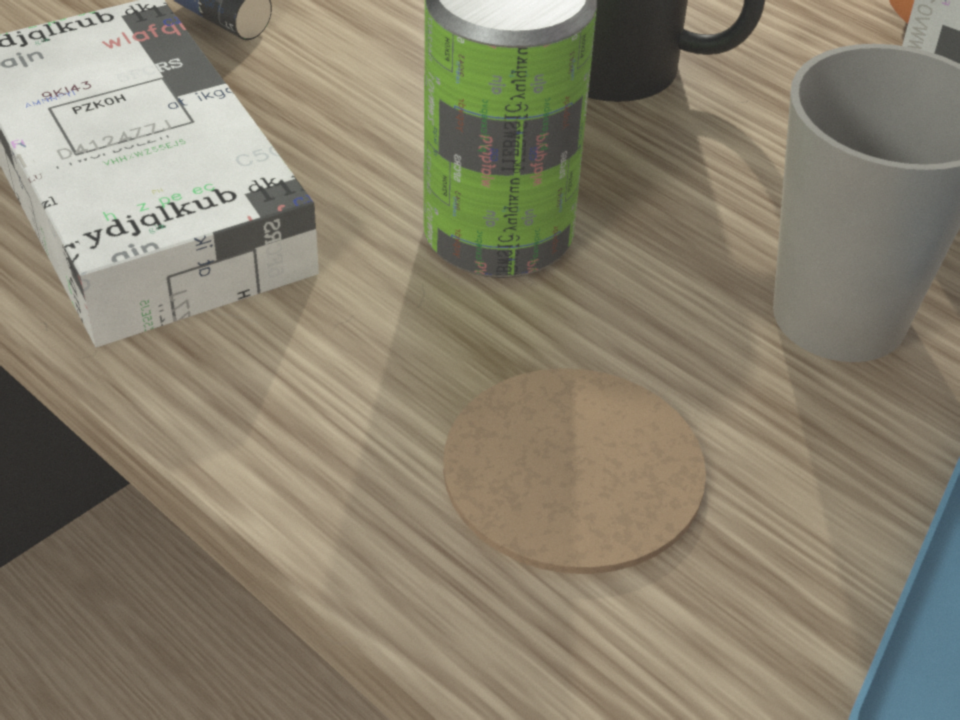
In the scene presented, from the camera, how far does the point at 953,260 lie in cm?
64.6

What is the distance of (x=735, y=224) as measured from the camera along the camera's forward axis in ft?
2.163

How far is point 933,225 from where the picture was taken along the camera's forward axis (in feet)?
1.773

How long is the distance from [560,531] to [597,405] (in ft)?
0.212

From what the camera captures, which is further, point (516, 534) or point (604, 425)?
point (604, 425)

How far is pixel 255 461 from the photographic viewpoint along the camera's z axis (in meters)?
0.552

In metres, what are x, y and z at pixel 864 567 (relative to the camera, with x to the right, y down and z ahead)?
(0.137, 0.074, 0.525)

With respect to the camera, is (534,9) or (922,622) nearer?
(922,622)

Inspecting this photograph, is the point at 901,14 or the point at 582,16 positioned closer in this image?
the point at 582,16

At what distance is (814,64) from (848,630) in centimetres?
21.2

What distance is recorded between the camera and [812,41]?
2.517ft

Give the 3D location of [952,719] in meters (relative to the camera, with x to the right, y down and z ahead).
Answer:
(0.153, 0.117, 0.479)

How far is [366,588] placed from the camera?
0.512m

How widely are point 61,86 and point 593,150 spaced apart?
0.243 m

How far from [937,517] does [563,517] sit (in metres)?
0.133

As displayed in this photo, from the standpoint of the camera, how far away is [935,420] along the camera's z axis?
1.895 feet

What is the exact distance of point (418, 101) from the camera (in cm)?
71.8
